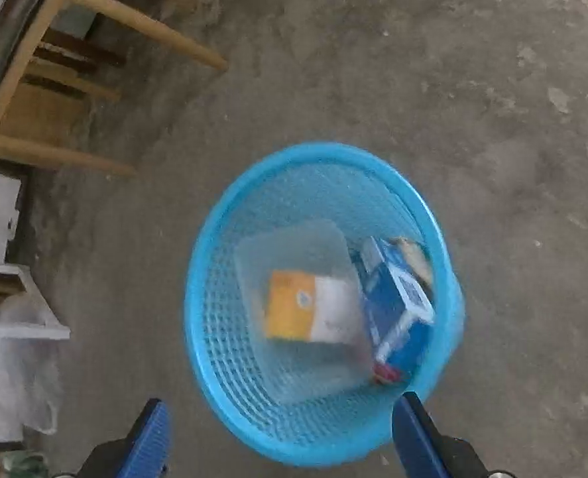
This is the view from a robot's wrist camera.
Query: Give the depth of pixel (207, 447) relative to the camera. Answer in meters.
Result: 0.621 meters
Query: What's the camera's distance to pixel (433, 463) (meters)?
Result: 0.075 meters
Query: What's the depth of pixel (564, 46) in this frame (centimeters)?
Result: 39.6 centimeters
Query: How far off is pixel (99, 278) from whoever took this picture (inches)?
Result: 37.4 inches
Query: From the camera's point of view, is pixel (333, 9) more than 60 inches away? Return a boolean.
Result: false
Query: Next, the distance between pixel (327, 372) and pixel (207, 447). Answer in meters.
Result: 0.360 meters
